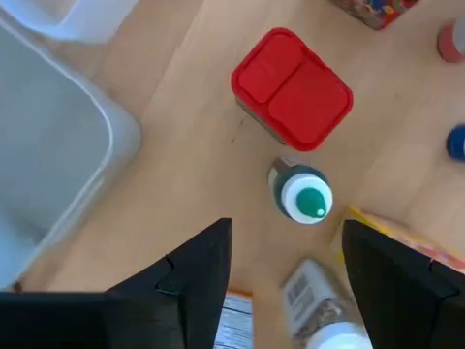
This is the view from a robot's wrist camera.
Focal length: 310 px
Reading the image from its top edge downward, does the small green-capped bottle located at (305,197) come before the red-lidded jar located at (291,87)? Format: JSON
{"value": "no"}
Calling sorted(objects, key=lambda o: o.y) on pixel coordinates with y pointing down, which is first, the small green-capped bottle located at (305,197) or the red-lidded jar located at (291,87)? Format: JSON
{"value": "the red-lidded jar"}
